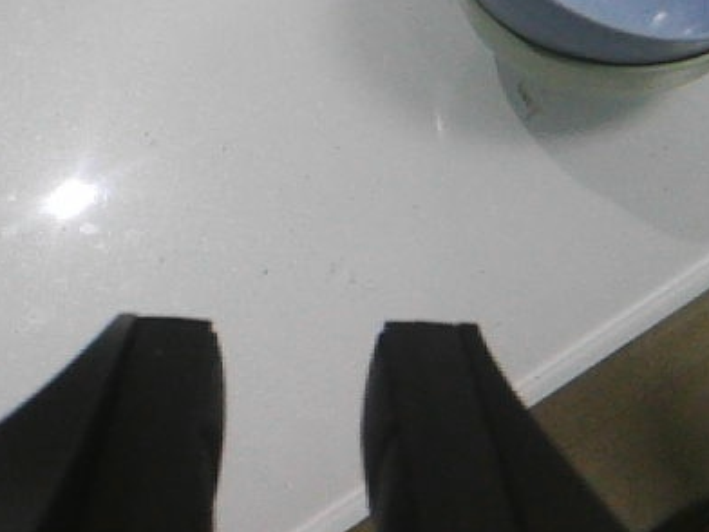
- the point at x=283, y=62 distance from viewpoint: 39 centimeters
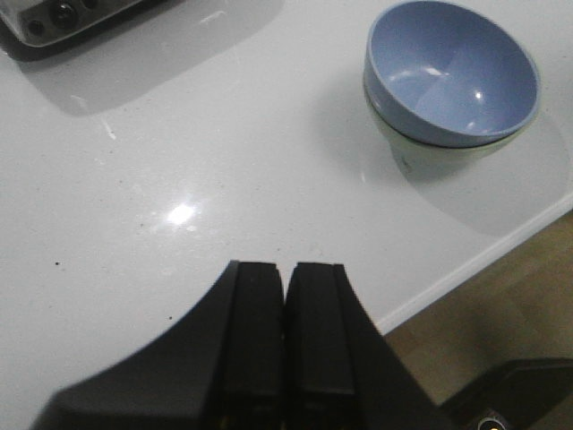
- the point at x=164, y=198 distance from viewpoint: 39 centimeters
